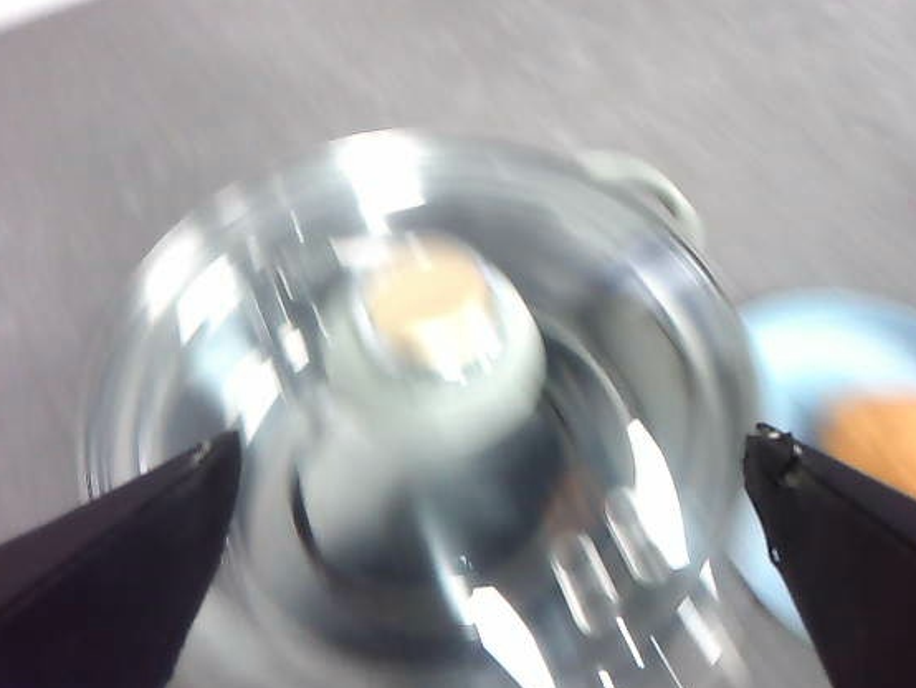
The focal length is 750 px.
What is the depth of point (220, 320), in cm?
30.5
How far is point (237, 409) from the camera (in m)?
0.312
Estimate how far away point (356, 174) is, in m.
0.326
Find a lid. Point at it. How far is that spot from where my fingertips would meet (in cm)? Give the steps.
Where the fingertips would meet: at (496, 452), depth ≈ 13.3 cm
Lid: at (472, 361), depth ≈ 23.3 cm
Ahead = object depth − fingertip depth = 23.3 − 13.3 = 10.0 cm
Right of the fingertips ≈ -0.8 cm
Down from the fingertips ≈ -0.8 cm
Straight-line distance = √(ahead² + right² + down²) = √(10.0² + (-0.8)² + (-0.8)²) = 10.1 cm
